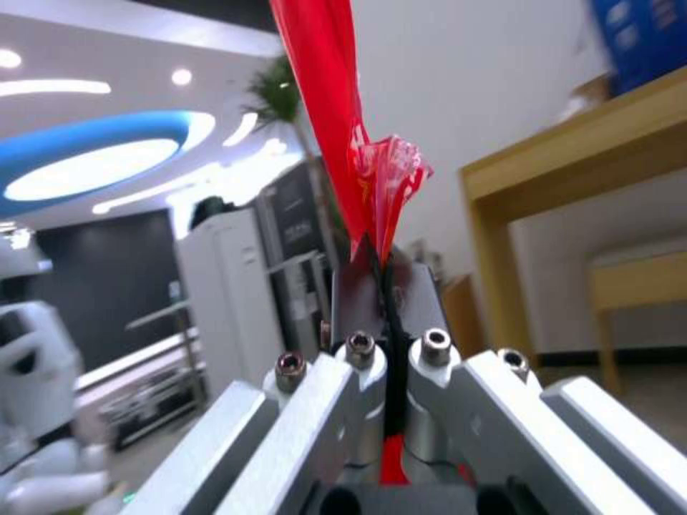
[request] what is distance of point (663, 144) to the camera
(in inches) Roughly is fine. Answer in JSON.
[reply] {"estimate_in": 44}
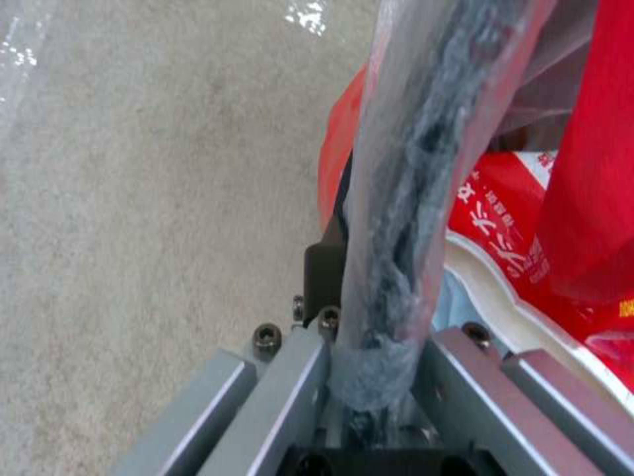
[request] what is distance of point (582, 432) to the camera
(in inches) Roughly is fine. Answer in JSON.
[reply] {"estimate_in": 3}
